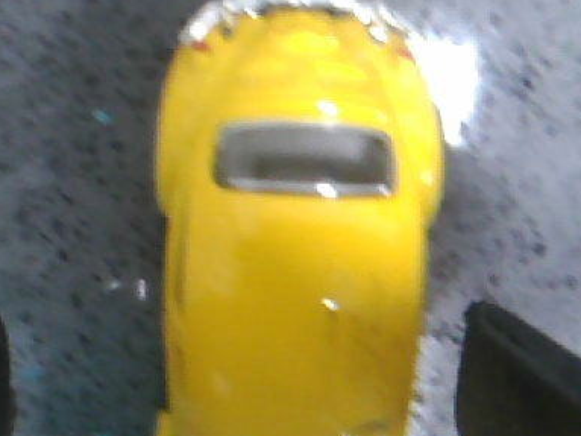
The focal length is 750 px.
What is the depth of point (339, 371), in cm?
10.5
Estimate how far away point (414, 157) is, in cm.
10.6
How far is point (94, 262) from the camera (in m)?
0.139
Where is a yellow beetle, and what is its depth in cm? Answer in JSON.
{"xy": [299, 146], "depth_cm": 10.2}
